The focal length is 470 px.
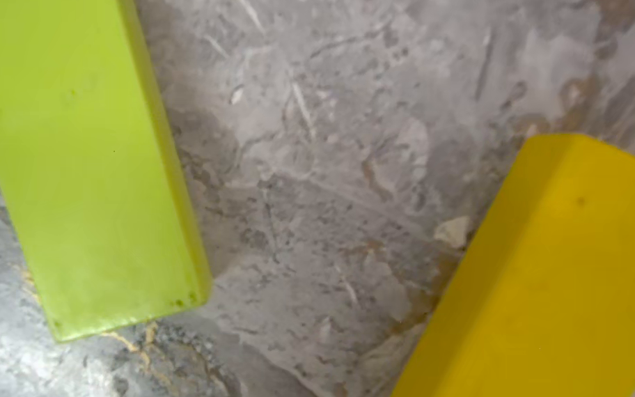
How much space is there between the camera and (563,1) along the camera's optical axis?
0.099 metres

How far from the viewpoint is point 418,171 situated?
9.8 cm

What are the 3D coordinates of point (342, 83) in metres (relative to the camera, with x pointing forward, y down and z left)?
(0.094, -0.019, -0.004)

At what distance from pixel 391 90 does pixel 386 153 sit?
0.42 inches

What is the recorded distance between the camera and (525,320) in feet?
0.285

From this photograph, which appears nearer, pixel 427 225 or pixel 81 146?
pixel 81 146

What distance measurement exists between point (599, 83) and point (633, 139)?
0.012 metres

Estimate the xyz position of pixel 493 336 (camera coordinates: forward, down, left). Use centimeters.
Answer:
(8.6, 2.3, -2.9)

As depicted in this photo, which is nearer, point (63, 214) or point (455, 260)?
point (63, 214)

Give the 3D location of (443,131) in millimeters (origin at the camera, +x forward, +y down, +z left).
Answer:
(98, -11, -22)

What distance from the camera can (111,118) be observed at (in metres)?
0.074

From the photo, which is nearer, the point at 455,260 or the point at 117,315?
the point at 117,315

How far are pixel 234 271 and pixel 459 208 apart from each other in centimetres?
4.5

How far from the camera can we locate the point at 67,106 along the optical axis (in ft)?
0.240

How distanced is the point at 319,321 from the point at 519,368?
0.036 metres

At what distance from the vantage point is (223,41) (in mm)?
91

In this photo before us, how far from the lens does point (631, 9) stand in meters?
0.100

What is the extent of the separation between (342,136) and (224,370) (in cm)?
5.1

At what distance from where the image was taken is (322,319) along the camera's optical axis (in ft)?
0.321

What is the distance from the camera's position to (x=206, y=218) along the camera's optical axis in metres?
0.093

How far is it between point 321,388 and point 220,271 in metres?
0.033
